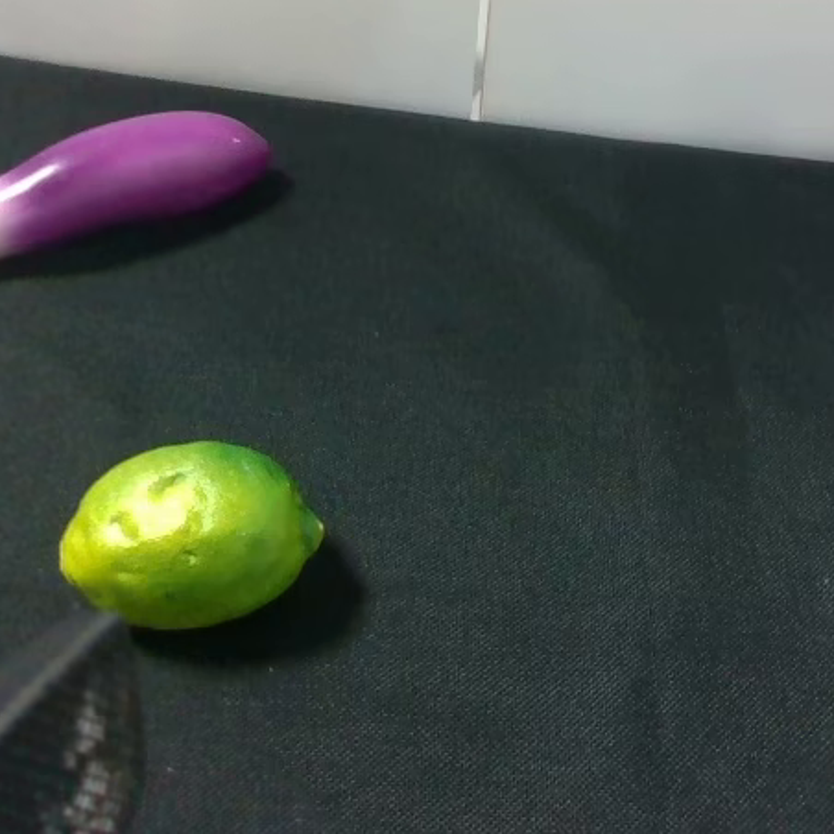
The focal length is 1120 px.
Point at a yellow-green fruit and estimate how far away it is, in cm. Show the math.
Pixel: (192, 534)
Edges: (117, 467), (257, 606)
Size in the image = √((257 - 117)² + (606 - 467)²) = 197 px
Physical size ≈ 6.9 cm
Distance from the camera = focal length × physical size / size in the image = 1120 × 6.9 / 197 = 39.2 cm
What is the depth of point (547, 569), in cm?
45.0
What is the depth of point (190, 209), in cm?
56.4
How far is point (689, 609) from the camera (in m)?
0.445
